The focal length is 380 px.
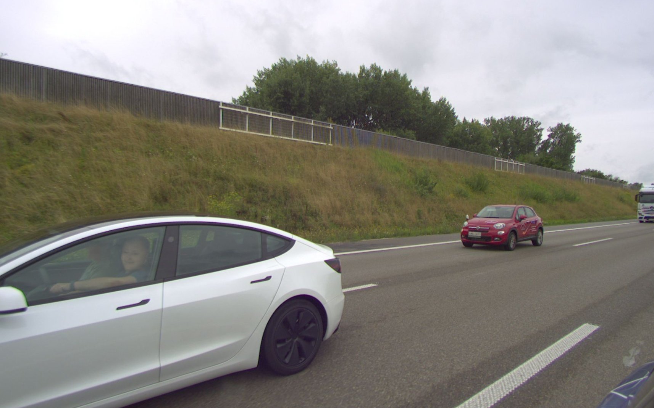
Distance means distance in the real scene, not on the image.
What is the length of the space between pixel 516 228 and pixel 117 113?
2047 centimetres

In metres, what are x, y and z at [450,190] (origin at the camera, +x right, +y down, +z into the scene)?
(11.36, -1.19, 35.27)

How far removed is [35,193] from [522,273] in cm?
1612

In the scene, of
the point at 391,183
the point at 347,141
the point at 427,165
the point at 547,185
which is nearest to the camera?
the point at 391,183

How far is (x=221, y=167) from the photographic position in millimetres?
21371

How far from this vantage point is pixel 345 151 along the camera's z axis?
3151cm

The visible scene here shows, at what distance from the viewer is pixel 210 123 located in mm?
25711

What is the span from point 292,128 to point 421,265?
73.4 feet

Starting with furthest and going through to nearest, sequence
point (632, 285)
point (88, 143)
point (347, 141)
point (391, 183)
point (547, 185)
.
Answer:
point (547, 185) > point (347, 141) > point (391, 183) > point (88, 143) > point (632, 285)

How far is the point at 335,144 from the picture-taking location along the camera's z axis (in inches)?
1231

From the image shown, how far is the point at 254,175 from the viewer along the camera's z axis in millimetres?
22089

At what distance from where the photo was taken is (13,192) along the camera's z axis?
13.4 m

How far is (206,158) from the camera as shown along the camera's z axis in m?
21.5

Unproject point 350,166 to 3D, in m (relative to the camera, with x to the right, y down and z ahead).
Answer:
(1.86, -2.87, 29.81)

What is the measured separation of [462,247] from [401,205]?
45.1 ft

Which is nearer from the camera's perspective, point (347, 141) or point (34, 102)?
point (34, 102)

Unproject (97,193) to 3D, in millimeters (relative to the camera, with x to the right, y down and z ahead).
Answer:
(-9291, -426, 15142)

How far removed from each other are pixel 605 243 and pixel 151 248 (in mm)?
18158

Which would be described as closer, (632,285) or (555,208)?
(632,285)

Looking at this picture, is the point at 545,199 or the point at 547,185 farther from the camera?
the point at 547,185

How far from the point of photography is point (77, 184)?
1519 cm

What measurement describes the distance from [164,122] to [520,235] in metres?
19.4

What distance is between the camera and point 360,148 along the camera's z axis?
110 ft
